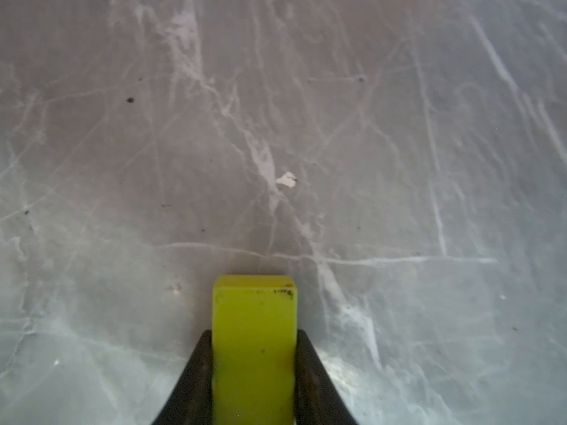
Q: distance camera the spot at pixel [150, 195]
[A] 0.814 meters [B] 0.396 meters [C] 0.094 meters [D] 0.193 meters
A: C
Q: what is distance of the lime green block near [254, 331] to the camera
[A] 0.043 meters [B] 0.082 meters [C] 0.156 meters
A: B
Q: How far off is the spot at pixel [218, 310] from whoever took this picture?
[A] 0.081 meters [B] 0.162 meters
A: A
